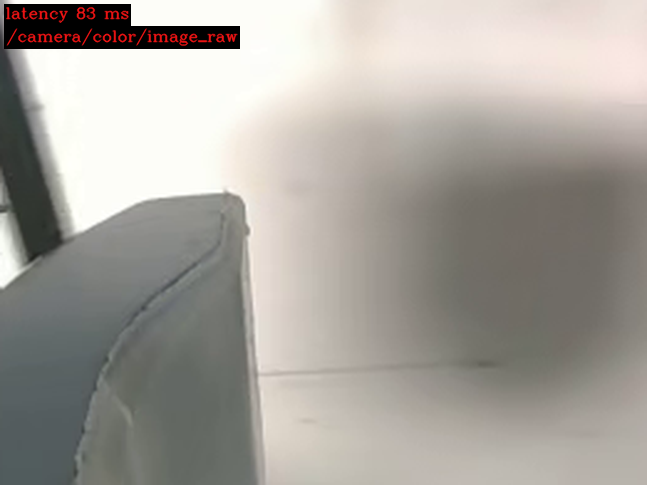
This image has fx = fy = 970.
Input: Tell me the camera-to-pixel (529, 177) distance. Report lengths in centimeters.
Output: Approx. 27.0 centimetres.
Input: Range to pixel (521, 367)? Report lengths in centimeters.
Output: Approx. 29.8 centimetres.
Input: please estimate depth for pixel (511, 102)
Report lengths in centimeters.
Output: Approx. 26.1 centimetres.
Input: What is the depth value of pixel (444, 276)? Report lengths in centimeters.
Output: Approx. 28.5 centimetres.
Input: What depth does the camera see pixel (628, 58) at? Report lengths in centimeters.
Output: Approx. 25.4 centimetres.
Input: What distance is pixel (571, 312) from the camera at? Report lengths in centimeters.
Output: Approx. 28.8 centimetres.
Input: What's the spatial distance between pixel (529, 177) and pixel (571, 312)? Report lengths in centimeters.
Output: Approx. 4.6 centimetres.
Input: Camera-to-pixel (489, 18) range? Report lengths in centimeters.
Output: Approx. 25.1 centimetres.
